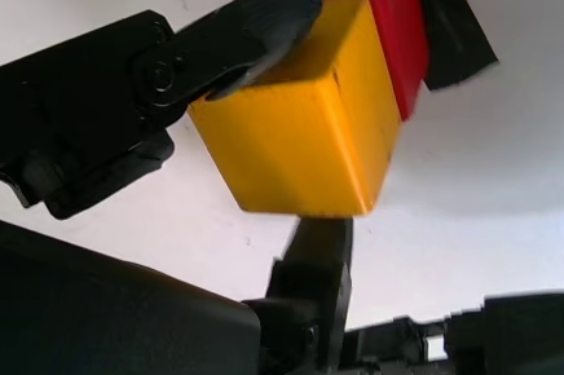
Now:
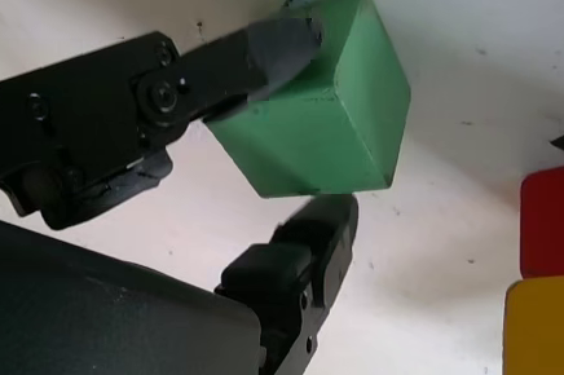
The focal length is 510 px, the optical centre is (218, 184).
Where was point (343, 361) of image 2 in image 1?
[133, 219]
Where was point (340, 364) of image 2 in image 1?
[131, 224]
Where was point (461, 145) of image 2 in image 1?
out of view
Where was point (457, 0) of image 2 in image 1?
out of view
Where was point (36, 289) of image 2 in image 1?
on the gripper
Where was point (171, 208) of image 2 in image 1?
out of view
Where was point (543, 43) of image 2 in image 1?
out of view
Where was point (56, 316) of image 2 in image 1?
on the gripper
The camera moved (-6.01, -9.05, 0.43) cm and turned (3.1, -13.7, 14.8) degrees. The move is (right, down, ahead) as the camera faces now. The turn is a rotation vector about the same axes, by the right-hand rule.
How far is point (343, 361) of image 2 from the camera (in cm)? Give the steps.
Same point in image 1: (133, 219)
Lens distortion: small
Corrected for the turn = (133, 219) rotated by (-3.1, 13.7, -14.8) degrees = (270, 251)
Parallax in y = 251 - 361 = -110 px
Pixels from centre = 251 - 184 = 67 px
Depth = (focal length * move down - pixels from centre * move ahead) / parallax = (510 * (-9.05) - 67 * 0.43) / (-110) = (-4615.5 - 28.81) / (-110) = -4644.31 / (-110) = 42.2 cm
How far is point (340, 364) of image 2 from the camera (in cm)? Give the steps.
Same point in image 1: (131, 224)
Lens distortion: small
Corrected for the turn = (131, 224) rotated by (-3.1, 13.7, -14.8) degrees = (269, 256)
Parallax in y = 256 - 364 = -108 px
Pixels from centre = 256 - 184 = 72 px
Depth = (focal length * move down - pixels from centre * move ahead) / parallax = (510 * (-9.05) - 72 * 0.43) / (-108) = (-4615.5 - 30.96) / (-108) = -4646.46 / (-108) = 43.0 cm
